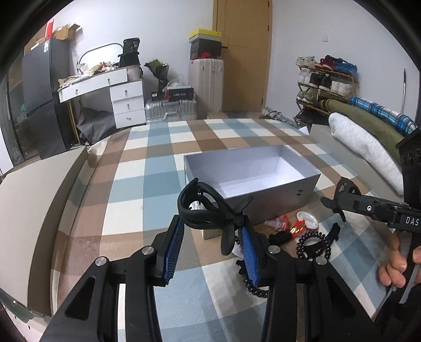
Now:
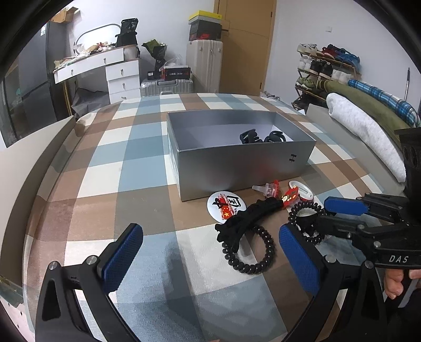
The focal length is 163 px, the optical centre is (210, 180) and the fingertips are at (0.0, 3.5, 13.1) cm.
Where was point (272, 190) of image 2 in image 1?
[282, 224]
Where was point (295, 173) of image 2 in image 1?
[301, 203]
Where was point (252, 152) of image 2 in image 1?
[265, 194]
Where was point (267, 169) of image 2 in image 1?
[277, 205]
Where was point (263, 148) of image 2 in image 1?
[274, 190]
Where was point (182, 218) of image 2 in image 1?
[206, 254]
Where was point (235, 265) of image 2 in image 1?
[253, 291]
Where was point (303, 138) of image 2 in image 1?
[309, 173]
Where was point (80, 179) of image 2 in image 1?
[101, 215]
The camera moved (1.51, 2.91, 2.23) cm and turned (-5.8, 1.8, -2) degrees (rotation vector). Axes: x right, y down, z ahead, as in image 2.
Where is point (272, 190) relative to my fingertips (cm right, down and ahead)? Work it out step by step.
Same point in image 1: (282, 224)
Lens distortion: too large to triangulate
Depth ≈ 17.4 cm
Right of the camera ≈ 7.0 cm
Down from the camera ≈ 1.2 cm
Offset = (right, down, depth) − fingertips = (7.0, 1.2, 17.4) − (0.0, 3.5, 13.1) = (7.0, -2.3, 4.3) cm
Between the fingers? no
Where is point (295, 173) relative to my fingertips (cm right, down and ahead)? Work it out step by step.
Same point in image 1: (301, 203)
Lens distortion: too large to triangulate
Depth ≈ 21.0 cm
Right of the camera ≈ 12.1 cm
Down from the camera ≈ -0.9 cm
Offset = (right, down, depth) − fingertips = (12.1, -0.9, 21.0) − (0.0, 3.5, 13.1) = (12.1, -4.4, 7.9) cm
Between the fingers? no
